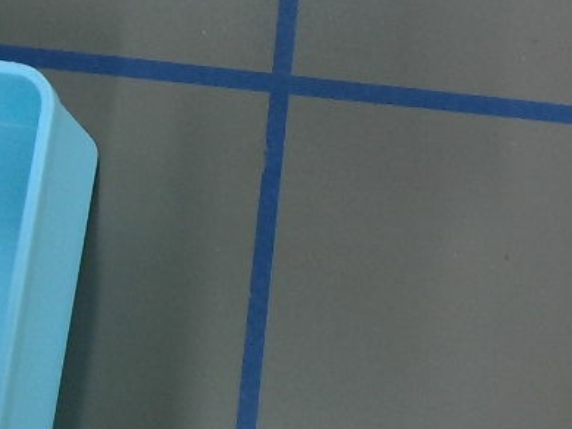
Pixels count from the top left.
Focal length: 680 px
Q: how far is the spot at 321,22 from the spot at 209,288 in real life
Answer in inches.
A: 6 inches
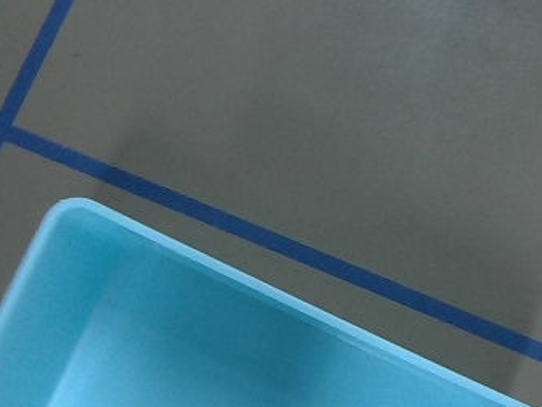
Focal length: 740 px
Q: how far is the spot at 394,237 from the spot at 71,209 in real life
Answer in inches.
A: 7 inches
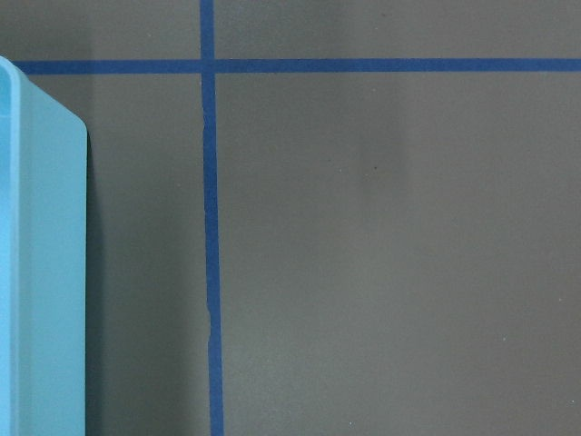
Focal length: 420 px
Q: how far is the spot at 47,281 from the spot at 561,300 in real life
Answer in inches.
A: 15 inches
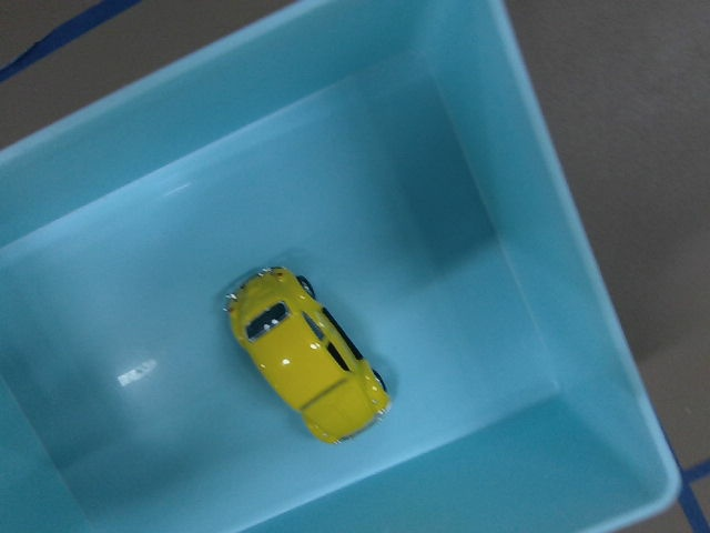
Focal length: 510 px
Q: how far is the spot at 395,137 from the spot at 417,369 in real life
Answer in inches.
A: 5 inches
